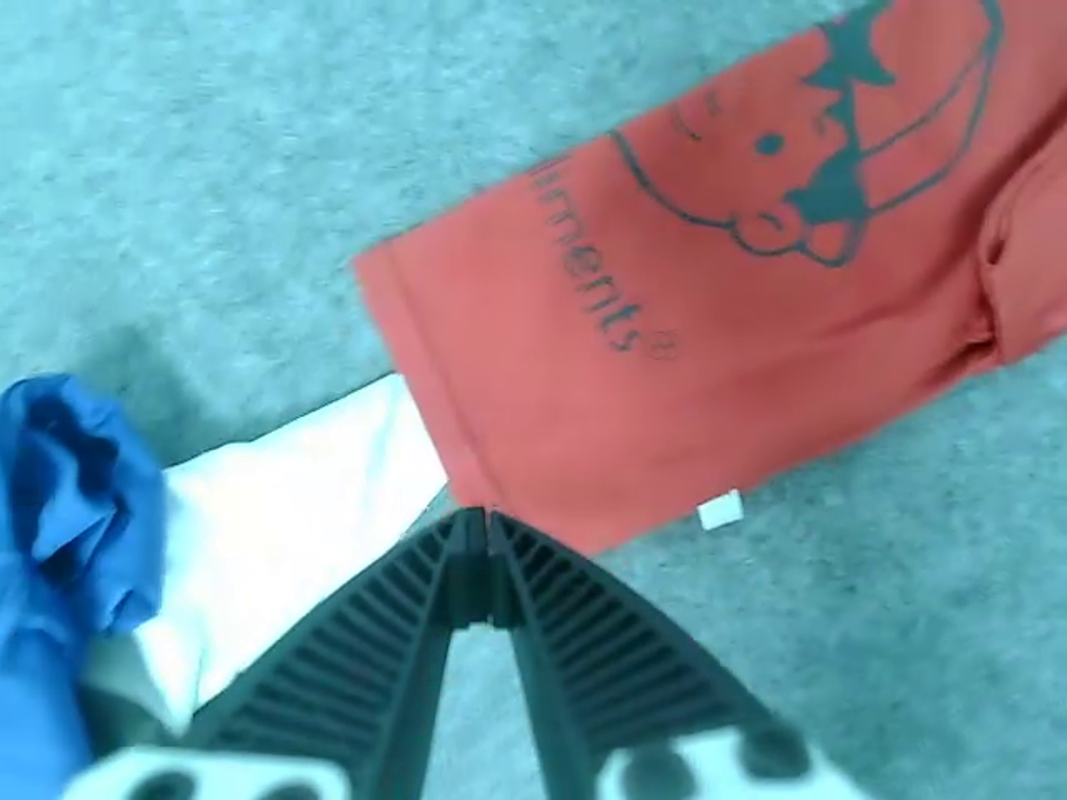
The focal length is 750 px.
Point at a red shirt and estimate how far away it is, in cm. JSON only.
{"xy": [701, 284], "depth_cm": 28.4}
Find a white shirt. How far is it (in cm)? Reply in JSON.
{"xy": [285, 534], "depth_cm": 28.8}
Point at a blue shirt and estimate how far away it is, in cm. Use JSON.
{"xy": [67, 502], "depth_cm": 25.8}
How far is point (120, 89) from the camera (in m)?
0.33
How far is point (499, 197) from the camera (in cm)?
29.8
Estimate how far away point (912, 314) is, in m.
0.27
